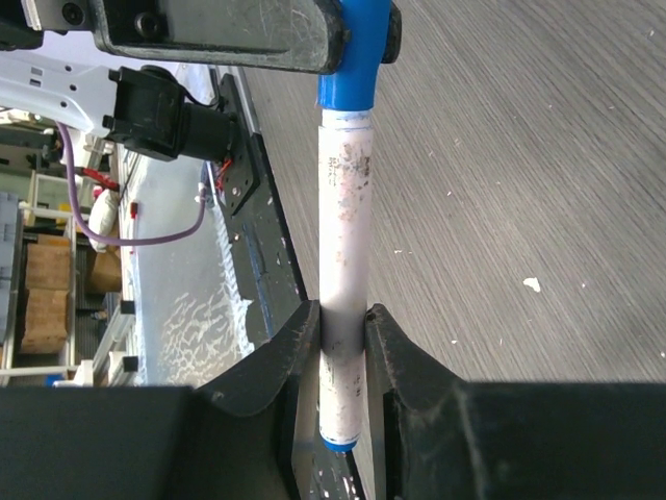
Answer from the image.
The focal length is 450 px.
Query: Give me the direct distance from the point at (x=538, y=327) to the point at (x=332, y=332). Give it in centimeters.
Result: 14.9
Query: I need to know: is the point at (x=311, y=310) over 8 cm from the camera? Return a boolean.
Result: true
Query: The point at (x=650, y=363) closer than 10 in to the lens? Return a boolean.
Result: true
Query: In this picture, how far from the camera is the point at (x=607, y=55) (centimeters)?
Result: 21.8
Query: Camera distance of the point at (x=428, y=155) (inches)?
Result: 12.2
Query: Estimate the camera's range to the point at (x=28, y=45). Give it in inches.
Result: 9.7
